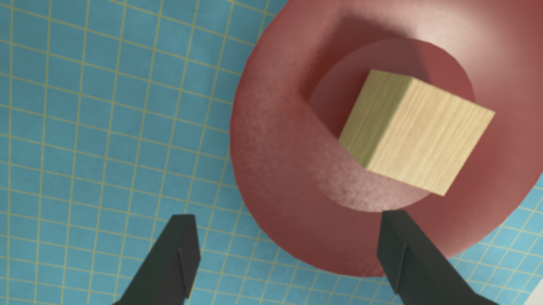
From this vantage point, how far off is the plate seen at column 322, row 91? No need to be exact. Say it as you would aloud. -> Eighteen centimetres.
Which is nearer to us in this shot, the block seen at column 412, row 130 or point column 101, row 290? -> The block seen at column 412, row 130.
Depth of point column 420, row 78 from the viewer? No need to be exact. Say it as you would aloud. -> Nineteen centimetres.
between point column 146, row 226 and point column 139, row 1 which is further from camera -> Point column 146, row 226.
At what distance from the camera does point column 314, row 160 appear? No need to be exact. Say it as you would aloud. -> Twenty centimetres.
